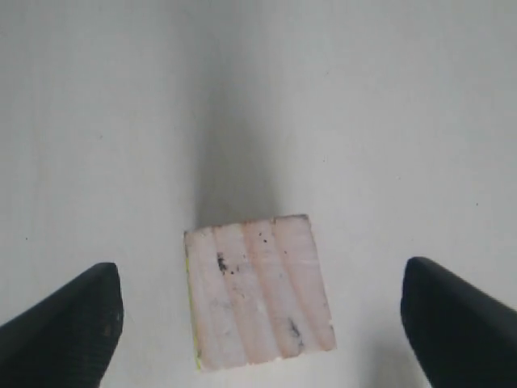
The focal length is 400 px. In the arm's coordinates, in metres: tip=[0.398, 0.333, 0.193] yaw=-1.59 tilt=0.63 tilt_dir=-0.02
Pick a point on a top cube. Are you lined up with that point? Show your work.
Top cube: at (259, 290)
Where the gripper would land, going straight down: (259, 290)
Gap right in the picture ≈ 0.000 m
Gap up in the picture ≈ 0.001 m
Picture right, in the arm's axes = (cos(yaw), sin(yaw)) = (cos(-1.59), sin(-1.59)) = (-0.019, -1.000)
Picture up, in the arm's axes = (-sin(yaw), cos(yaw)) = (1.000, -0.019)
Move = gap right × picture right + gap up × picture up = 0.000 × (-0.019, -1.000) + 0.001 × (1.000, -0.019) = (0.001, 0.000) m
Goal = tip + move = (0.398, 0.333) + (0.001, 0.000) = (0.399, 0.333) m
Distance to move = √(0.001² + 0.000²) = 0.001 m
Lined up (within 0.02 m)? 0.001 < 0.02, so yes
